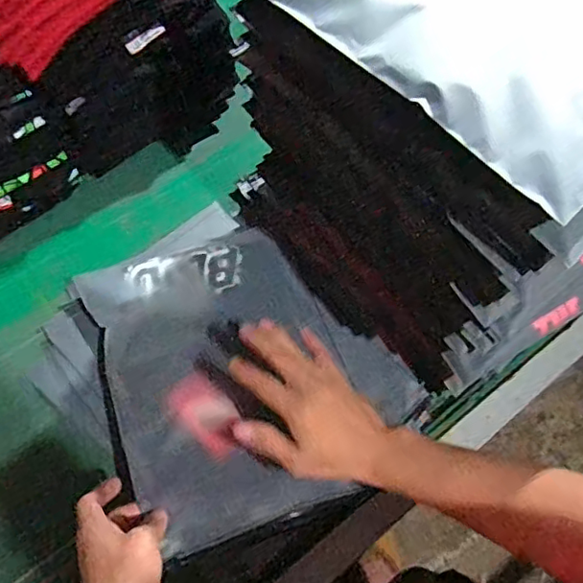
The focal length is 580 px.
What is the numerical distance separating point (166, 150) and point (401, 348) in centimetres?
39.9

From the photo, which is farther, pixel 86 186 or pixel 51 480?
pixel 86 186

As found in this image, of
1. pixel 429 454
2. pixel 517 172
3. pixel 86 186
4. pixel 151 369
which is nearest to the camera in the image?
pixel 517 172

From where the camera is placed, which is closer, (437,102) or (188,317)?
(437,102)

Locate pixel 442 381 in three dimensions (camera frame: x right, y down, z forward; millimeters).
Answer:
(163, 97, 633)

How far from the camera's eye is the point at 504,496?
0.446 m

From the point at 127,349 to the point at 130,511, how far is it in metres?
0.166

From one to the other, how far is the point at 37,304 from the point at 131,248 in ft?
0.425

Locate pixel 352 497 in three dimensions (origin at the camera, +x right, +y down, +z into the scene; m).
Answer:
(0.060, 0.202, 0.575)

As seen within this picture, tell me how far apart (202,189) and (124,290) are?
18.4cm

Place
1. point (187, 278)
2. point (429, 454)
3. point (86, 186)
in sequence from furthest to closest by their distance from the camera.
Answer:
1. point (86, 186)
2. point (187, 278)
3. point (429, 454)

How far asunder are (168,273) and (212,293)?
0.062 meters

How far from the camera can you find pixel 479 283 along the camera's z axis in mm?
467

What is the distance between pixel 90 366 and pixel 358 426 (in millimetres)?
307

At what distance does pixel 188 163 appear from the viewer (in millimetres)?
783

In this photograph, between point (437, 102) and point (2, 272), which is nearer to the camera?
point (437, 102)

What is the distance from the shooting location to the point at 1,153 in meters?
0.636

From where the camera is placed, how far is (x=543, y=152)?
1.290ft

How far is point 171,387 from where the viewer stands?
60.1 centimetres

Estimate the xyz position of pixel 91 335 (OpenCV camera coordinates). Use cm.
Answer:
(-22.4, 4.9, 65.4)

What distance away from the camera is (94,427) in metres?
0.614

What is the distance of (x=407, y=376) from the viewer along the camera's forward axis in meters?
0.646

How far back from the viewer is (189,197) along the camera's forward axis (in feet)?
2.509
